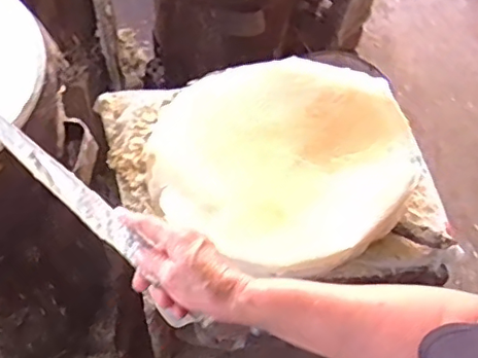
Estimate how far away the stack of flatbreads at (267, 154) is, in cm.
86.6
